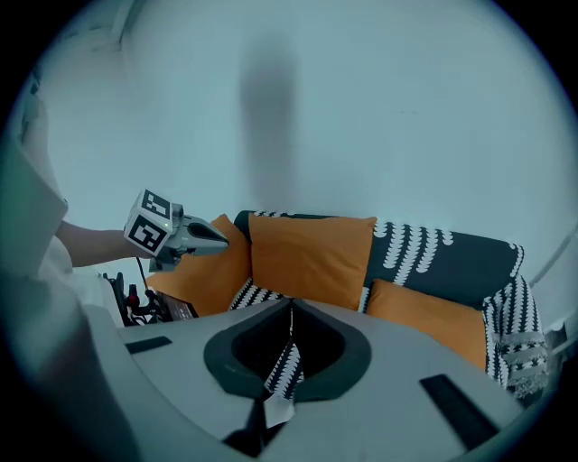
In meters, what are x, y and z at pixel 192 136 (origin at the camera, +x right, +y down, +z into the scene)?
(-0.572, -0.554, 0.600)

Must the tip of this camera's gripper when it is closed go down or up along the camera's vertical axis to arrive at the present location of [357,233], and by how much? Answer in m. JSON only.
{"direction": "up", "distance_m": 0.047}

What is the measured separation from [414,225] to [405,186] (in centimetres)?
15.9

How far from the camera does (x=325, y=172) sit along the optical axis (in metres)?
0.46

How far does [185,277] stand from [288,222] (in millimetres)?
487

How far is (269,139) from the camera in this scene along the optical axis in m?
0.47

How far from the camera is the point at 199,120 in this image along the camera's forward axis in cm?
51.0

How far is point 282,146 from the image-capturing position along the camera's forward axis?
465mm

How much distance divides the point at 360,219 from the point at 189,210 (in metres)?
1.57

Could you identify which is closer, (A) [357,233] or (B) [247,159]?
(A) [357,233]

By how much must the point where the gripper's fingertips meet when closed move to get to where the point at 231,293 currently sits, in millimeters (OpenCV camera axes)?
(-289, 259, 510)

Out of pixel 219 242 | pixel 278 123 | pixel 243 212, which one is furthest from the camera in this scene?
pixel 243 212

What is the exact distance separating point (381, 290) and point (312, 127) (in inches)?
24.65

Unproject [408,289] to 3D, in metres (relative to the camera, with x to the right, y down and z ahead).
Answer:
(0.463, 0.228, 0.413)

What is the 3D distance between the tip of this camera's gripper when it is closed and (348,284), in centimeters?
39.6

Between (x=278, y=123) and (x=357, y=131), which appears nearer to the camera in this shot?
(x=357, y=131)

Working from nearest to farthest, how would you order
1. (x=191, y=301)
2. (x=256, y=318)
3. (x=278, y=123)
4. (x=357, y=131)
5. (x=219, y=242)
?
(x=256, y=318), (x=219, y=242), (x=357, y=131), (x=278, y=123), (x=191, y=301)

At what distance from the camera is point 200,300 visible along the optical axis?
49.5 centimetres

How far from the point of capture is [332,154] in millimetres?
408

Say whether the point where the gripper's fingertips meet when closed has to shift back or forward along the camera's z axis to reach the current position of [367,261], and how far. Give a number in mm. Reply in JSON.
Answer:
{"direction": "forward", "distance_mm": 313}

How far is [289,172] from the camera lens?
1.723 feet

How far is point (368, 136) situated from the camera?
1.056ft

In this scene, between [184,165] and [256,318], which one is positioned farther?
[184,165]

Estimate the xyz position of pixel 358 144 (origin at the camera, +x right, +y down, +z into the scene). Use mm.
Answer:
(205, -265, 351)

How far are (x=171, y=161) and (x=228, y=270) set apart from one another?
107.4cm

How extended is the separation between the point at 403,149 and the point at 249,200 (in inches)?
27.69

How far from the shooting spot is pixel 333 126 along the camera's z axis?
1.144 feet
